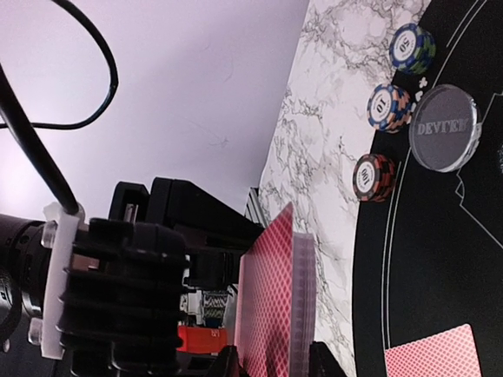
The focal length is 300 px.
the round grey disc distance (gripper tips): 17 centimeters
